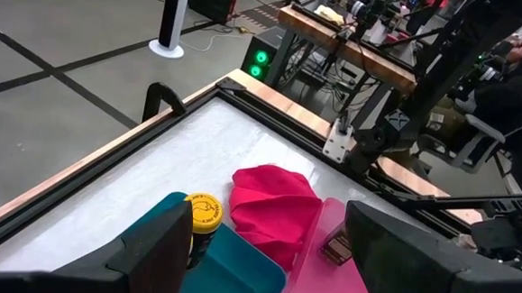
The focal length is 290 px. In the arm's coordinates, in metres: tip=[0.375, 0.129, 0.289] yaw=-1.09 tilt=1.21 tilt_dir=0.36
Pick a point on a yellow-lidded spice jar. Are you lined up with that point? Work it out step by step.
Yellow-lidded spice jar: pixel (206, 207)
Where the gripper would land if lowered vertically: below the image
Error right in the image ~ 0.000 m
Error up in the image ~ 0.147 m
Image right, in the arm's axes = (cos(yaw), sin(yaw)) = (cos(-1.09), sin(-1.09)) = (0.462, -0.887)
Image up, in the arm's axes = (-sin(yaw), cos(yaw)) = (0.887, 0.462)
Move = error right * image right + error up * image up = 0.000 * (0.462, -0.887) + 0.147 * (0.887, 0.462) = (0.130, 0.068) m
New position = tip + move = (0.375, 0.129) + (0.130, 0.068) = (0.505, 0.197) m
Distance to move = sqrt(0.130**2 + 0.068**2) = 0.147 m
Lined up (within 0.02 m)? 0.147 >= 0.02, so no
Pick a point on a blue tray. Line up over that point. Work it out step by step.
Blue tray: pixel (232, 288)
Where the gripper would land if lowered vertically: below the image
Error right in the image ~ 0.066 m
Error up in the image ~ 0.113 m
Image right, in the arm's axes = (cos(yaw), sin(yaw)) = (cos(-1.09), sin(-1.09)) = (0.462, -0.887)
Image up, in the arm's axes = (-sin(yaw), cos(yaw)) = (0.887, 0.462)
Move = error right * image right + error up * image up = 0.066 * (0.462, -0.887) + 0.113 * (0.887, 0.462) = (0.131, -0.006) m
New position = tip + move = (0.375, 0.129) + (0.131, -0.006) = (0.506, 0.123) m
Distance to move = sqrt(0.131**2 + (-0.006)**2) = 0.131 m
Lined up before the move (within 0.02 m)? 0.131 >= 0.02, so no
